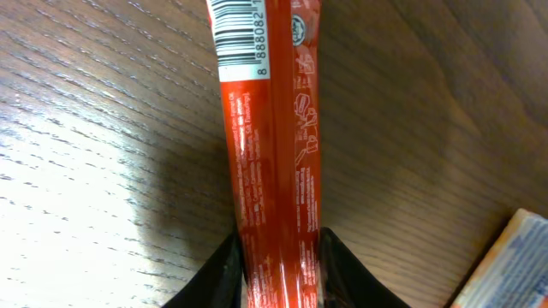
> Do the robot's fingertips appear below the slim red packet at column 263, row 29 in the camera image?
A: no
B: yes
B
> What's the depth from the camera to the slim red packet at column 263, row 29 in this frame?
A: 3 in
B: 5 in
A
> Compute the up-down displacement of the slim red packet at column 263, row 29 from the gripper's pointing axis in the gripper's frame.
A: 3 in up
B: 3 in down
A
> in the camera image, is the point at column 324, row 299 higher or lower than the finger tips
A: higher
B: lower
B
